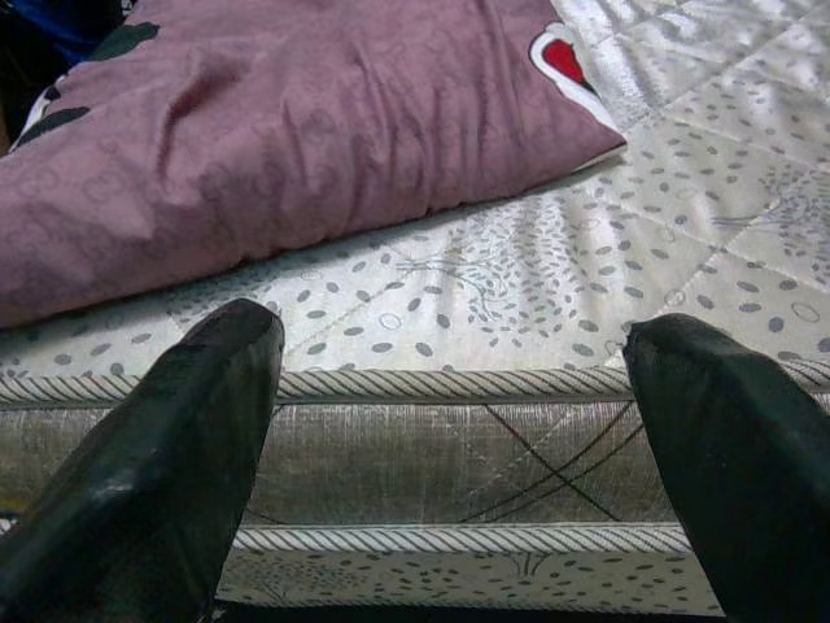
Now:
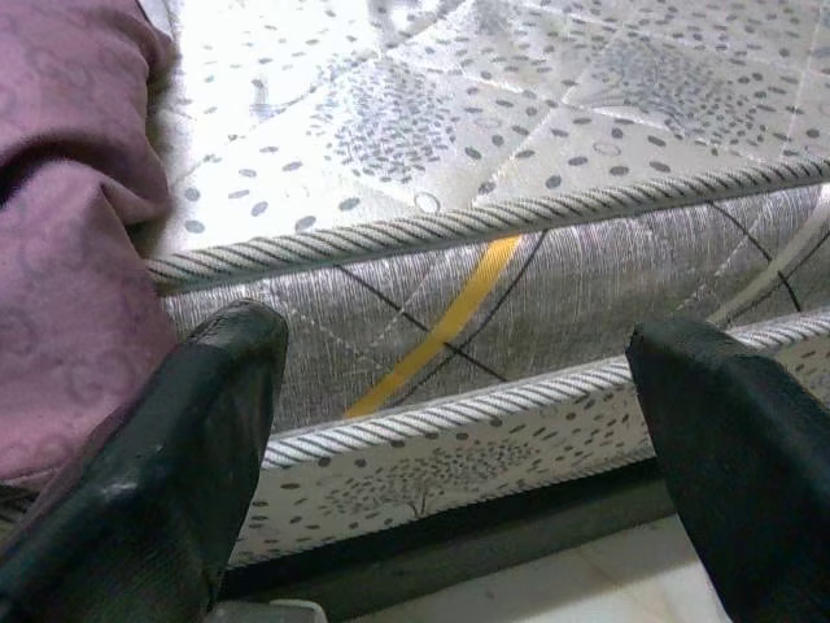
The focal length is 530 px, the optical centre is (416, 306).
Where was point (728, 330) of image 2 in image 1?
out of view
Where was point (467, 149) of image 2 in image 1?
out of view
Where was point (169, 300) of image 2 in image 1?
hidden
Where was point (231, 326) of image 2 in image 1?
on the gripper
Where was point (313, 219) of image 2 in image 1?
out of view
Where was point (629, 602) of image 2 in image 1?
out of view
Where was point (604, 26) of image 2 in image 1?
out of view
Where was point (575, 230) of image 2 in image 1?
out of view
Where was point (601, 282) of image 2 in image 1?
out of view
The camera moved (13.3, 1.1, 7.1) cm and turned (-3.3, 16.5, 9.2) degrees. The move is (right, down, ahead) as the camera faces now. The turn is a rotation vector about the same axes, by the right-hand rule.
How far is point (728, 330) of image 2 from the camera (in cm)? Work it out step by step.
Match in image 1: out of view, so can't triangulate
Estimated depth: about 22.9 cm
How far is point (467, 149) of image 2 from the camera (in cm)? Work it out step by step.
Match in image 1: out of view, so can't triangulate
Estimated depth: about 20.7 cm
